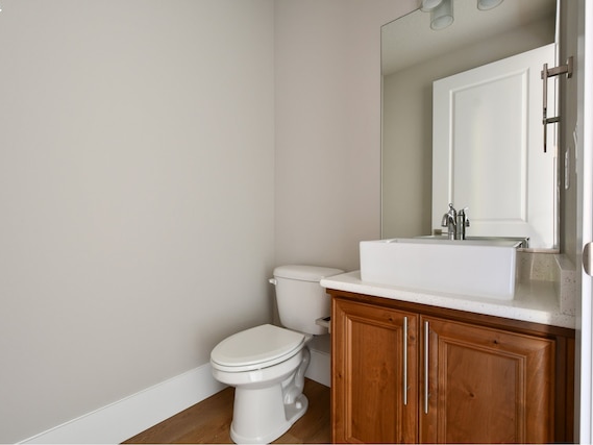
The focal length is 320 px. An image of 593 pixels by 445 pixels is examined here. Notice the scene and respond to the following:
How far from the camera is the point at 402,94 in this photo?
166 cm

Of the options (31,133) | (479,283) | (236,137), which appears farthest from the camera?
(236,137)

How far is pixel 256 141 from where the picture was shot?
215 cm

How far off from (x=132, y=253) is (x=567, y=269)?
5.58 feet

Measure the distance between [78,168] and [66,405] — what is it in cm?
105

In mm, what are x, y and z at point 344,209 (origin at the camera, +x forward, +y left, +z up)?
(1907, -286, 75)

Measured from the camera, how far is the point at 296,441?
1.52m

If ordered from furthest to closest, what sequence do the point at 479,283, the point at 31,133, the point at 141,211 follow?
the point at 141,211
the point at 31,133
the point at 479,283

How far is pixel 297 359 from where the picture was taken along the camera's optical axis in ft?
5.18

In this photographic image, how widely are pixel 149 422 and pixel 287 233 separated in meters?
1.32

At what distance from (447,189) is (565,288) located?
0.73m

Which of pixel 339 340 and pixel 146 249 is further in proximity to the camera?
pixel 146 249

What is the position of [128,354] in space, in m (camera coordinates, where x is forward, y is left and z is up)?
(1.57, 0.84, -0.67)

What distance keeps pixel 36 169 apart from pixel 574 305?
6.25ft

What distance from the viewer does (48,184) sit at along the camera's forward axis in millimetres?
1313

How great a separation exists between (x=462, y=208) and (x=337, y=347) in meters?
0.83

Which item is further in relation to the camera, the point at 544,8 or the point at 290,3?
the point at 290,3

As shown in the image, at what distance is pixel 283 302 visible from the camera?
191 centimetres

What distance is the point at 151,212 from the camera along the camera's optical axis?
5.36 feet

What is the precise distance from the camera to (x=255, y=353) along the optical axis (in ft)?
4.79

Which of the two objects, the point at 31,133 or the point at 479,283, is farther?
the point at 31,133

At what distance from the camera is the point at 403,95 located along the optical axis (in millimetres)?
1652

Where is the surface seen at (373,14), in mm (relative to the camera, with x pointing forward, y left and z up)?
(1751, -422, 1144)
